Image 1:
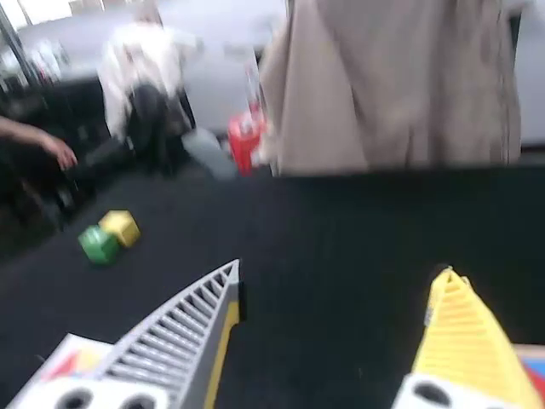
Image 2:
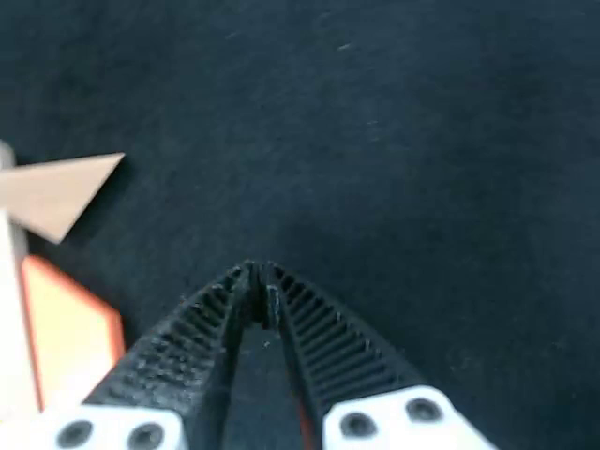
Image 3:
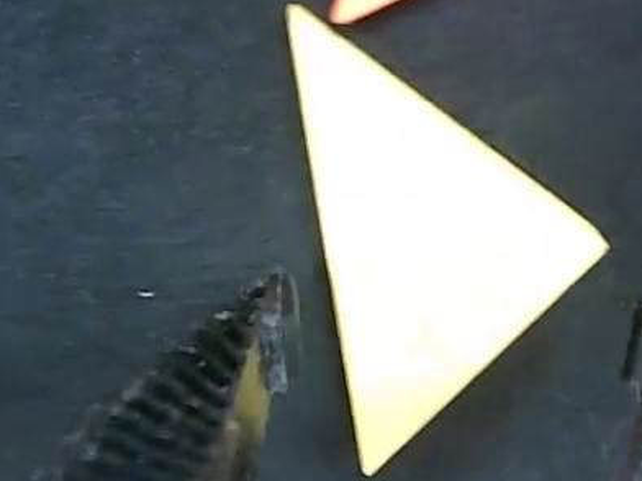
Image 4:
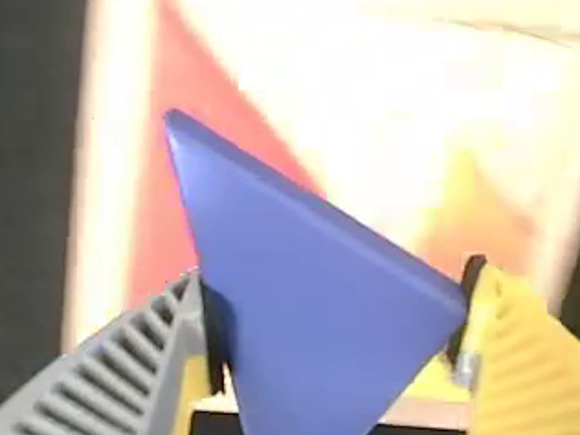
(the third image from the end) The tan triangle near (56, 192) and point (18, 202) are 0.5 in apart.
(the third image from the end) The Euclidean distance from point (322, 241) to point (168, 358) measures 2.9 in.
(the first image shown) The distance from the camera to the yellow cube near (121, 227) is 22.6 in.
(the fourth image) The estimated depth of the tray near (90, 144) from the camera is 8.3 in.
